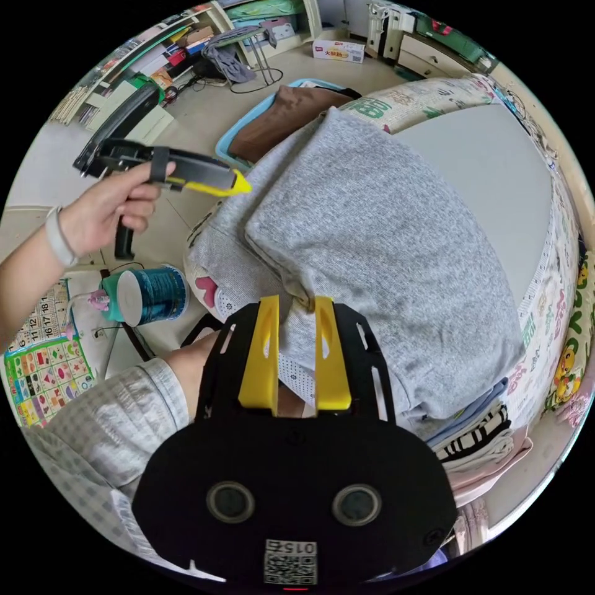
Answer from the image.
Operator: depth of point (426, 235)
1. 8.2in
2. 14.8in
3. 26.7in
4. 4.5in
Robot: 1.
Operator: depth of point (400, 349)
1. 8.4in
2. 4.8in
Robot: 1.
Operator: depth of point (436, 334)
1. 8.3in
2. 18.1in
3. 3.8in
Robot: 1.
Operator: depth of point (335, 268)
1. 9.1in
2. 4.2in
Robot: 1.
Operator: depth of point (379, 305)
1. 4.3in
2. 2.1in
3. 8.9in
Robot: 3.
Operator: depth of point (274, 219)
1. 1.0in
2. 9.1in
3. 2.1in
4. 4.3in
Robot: 2.
